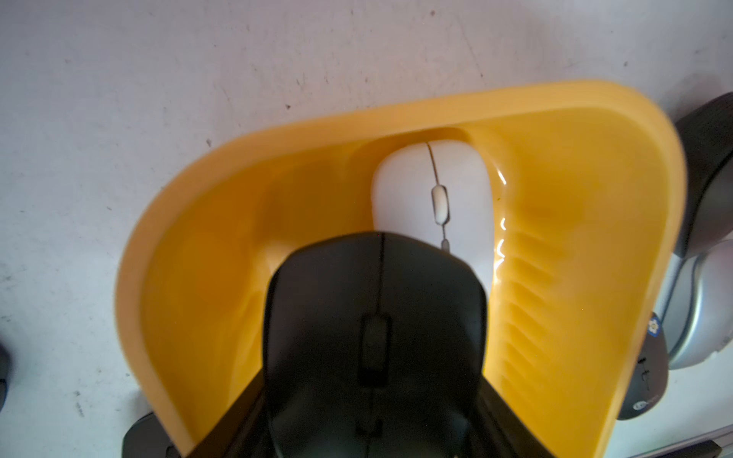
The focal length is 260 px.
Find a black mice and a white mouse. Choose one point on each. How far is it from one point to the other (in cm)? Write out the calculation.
Black mice: pixel (647, 385), depth: about 18.5 cm
White mouse: pixel (431, 185), depth: about 10.8 cm
Gap in the image plane: about 21.6 cm
Depth gap = 18.5 - 10.8 = 7.7 cm
Straight-line distance = sqrt(gap in the image plane^2 + depth gap^2) = sqrt(21.6^2 + 7.7^2) = 22.9 cm
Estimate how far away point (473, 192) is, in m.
0.112
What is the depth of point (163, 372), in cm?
6.7
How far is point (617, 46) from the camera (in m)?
0.125
